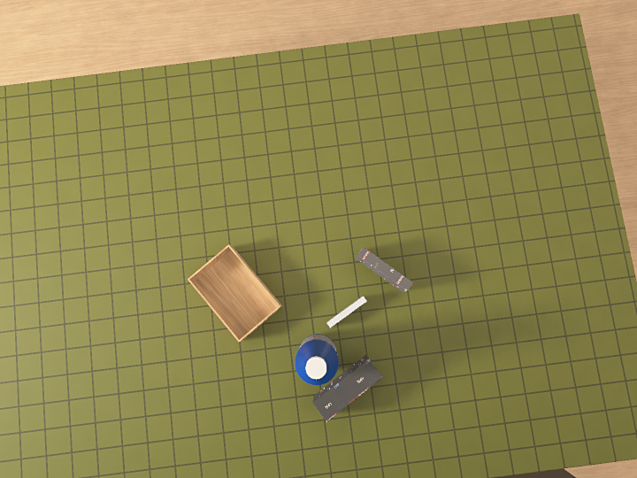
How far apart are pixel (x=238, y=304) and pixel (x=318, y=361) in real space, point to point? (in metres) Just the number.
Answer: 0.245
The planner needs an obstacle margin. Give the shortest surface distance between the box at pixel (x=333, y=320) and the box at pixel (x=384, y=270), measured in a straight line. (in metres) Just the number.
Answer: 0.050
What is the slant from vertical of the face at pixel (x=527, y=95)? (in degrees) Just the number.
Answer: 90
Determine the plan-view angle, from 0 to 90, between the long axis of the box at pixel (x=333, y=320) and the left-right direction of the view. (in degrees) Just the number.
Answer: 36
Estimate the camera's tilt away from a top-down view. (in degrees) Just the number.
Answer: 7
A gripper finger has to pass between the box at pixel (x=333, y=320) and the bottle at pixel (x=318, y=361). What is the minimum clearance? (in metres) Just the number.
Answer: 0.018
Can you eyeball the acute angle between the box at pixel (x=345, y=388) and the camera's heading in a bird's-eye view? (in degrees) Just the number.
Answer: 58
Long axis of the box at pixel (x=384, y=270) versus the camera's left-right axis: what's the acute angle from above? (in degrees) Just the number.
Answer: 36
